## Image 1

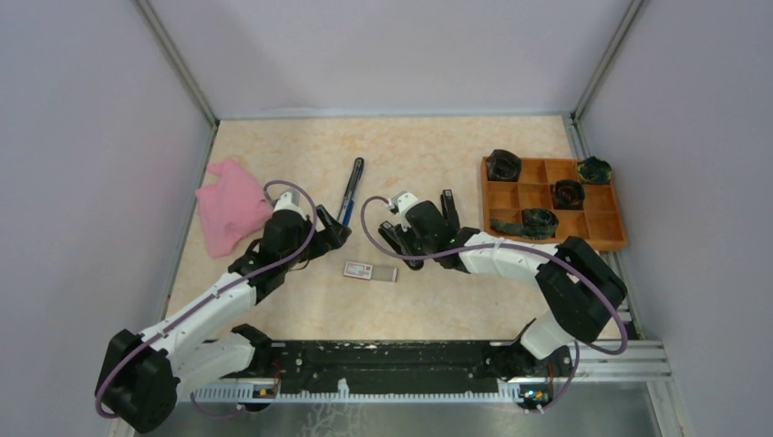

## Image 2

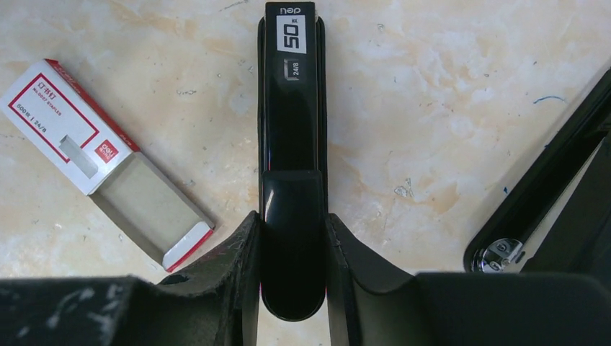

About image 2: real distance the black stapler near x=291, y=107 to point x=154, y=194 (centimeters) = 10.5
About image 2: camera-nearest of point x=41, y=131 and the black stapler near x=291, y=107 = black stapler near x=291, y=107
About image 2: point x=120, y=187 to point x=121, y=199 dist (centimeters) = 0.7
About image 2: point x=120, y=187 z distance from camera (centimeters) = 18.5
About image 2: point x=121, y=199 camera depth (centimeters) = 18.7
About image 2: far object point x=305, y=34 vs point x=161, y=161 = point x=161, y=161
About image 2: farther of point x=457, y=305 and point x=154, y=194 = point x=154, y=194
